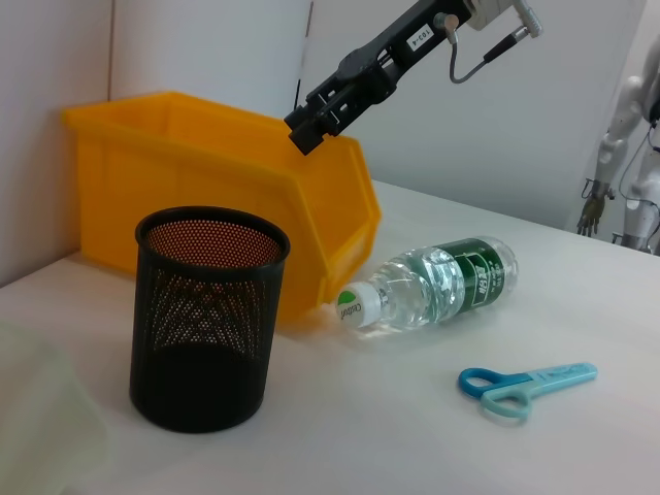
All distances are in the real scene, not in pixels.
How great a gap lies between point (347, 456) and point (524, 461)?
108 mm

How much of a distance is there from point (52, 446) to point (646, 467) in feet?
1.11

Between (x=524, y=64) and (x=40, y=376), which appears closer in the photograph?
(x=40, y=376)

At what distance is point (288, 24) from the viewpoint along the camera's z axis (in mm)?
788

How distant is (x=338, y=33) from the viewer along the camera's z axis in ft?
2.76

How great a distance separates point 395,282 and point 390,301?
0.053 ft

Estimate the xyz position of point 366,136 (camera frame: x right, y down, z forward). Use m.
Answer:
(0.061, -0.159, 0.881)

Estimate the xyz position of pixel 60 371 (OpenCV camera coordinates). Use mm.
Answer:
(-123, 57, 298)

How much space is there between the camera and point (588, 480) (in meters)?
0.37

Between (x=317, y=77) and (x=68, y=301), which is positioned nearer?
(x=68, y=301)

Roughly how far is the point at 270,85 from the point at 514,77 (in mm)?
305

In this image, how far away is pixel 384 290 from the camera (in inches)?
17.89

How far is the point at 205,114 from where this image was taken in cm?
55.6

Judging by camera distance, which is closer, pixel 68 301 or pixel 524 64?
pixel 68 301

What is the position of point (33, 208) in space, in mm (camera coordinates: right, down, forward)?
(-211, -30, 461)

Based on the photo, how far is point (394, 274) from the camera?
467 mm

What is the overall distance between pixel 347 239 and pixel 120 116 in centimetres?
20.5

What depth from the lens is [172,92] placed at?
0.56 m

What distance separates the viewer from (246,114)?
1.781 feet

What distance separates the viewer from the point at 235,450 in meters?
0.34

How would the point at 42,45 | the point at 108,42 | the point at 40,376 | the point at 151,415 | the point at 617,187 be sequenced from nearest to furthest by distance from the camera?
the point at 40,376
the point at 151,415
the point at 42,45
the point at 108,42
the point at 617,187

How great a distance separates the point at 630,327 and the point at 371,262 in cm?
23.8

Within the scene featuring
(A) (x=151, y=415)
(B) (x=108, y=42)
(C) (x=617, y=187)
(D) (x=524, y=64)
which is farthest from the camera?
(C) (x=617, y=187)
